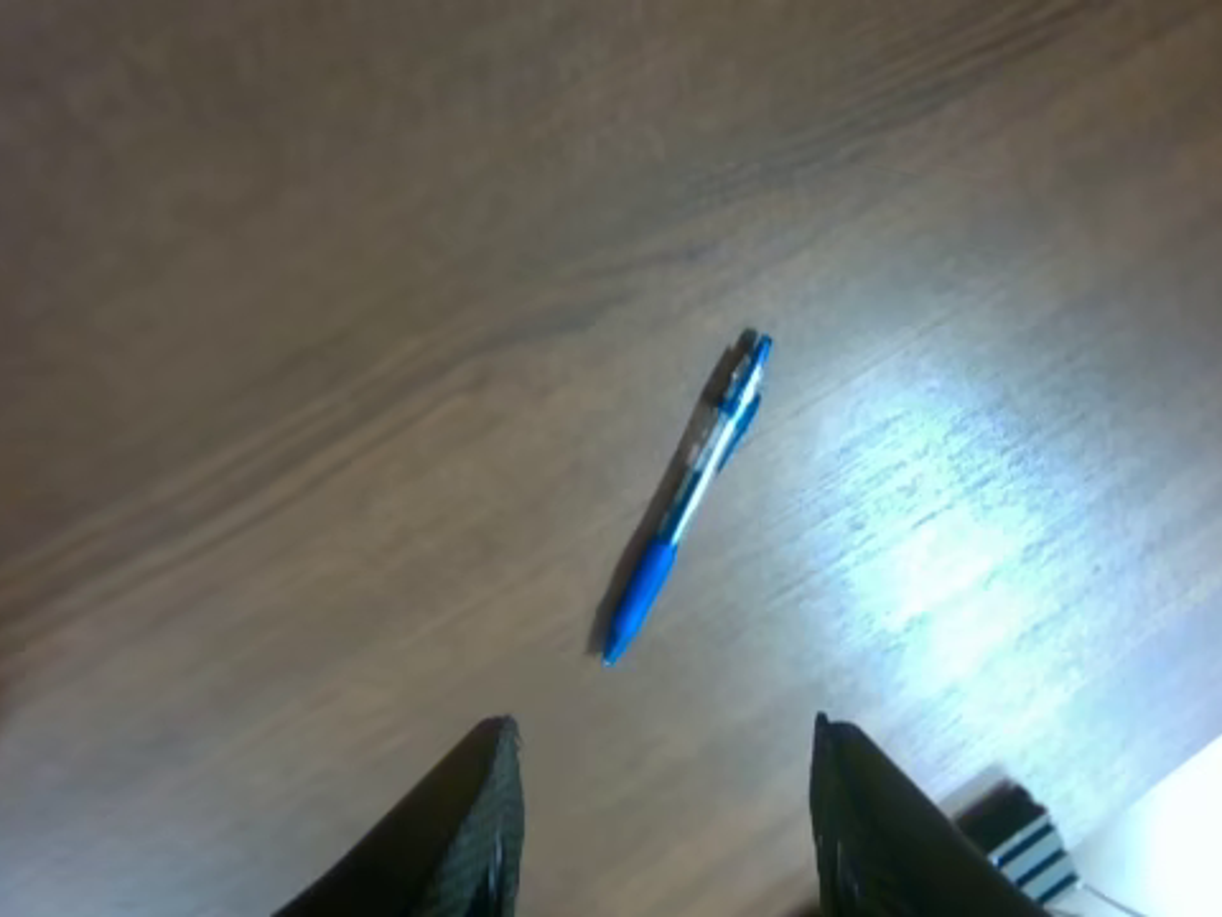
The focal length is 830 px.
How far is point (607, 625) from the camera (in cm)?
33.5
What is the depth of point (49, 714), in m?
0.285
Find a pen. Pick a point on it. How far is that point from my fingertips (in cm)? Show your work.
Where the fingertips would meet: at (668, 759), depth ≈ 9.5 cm
Pen: at (742, 396), depth ≈ 32.5 cm
Forward = object depth - fingertip depth = 32.5 - 9.5 = 23.0 cm
Right of the fingertips ≈ 2.9 cm
Down from the fingertips ≈ -5.8 cm
Total distance = √(forward² + right² + down²) = √(23.0² + 2.9² + (-5.8)²) = 23.9 cm
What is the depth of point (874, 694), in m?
0.380
